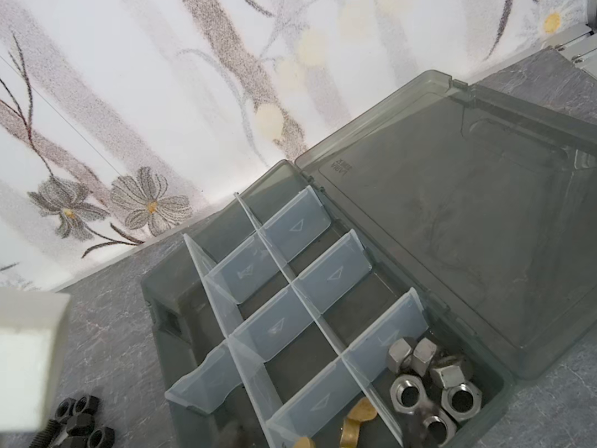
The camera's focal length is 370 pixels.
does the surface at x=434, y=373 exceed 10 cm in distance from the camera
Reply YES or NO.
YES.
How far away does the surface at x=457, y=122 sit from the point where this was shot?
Roughly 38.4 cm from the viewpoint.
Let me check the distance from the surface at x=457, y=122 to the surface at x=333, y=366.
That's roughly 27.7 cm.
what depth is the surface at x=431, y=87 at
Looks like 42.6 cm.
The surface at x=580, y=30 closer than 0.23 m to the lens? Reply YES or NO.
NO.
